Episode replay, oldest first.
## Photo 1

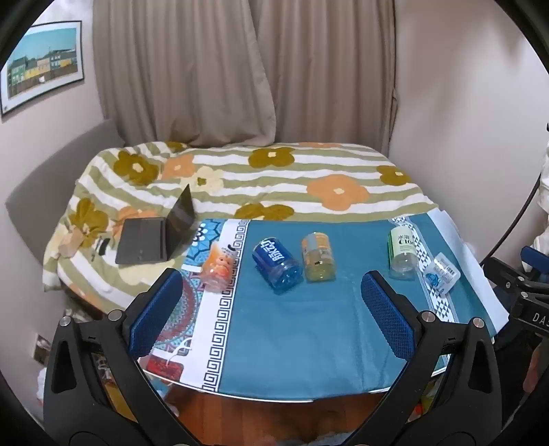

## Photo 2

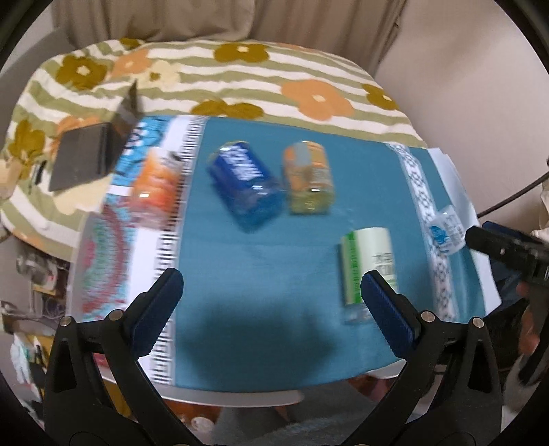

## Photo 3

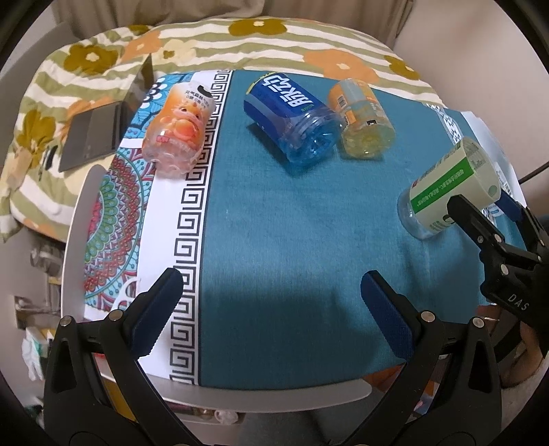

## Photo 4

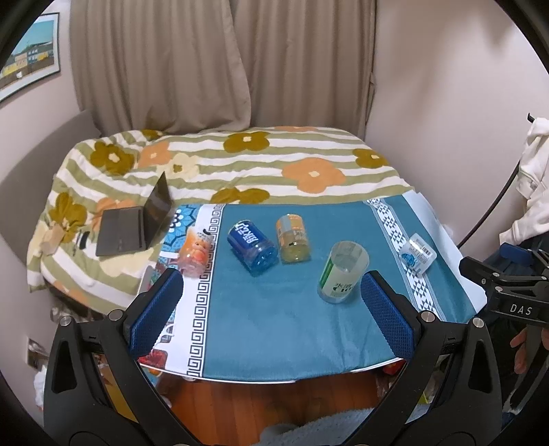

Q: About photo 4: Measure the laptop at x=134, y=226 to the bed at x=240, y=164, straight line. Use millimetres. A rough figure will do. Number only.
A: 575
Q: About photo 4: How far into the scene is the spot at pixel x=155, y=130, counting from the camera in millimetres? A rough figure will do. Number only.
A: 1349
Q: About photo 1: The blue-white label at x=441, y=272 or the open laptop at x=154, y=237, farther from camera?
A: open laptop
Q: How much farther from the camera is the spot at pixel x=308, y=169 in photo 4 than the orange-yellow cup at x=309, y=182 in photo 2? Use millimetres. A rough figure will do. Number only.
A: 750
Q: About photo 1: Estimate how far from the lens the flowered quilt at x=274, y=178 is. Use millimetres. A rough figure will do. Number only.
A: 1047
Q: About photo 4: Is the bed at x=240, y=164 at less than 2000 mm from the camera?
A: yes
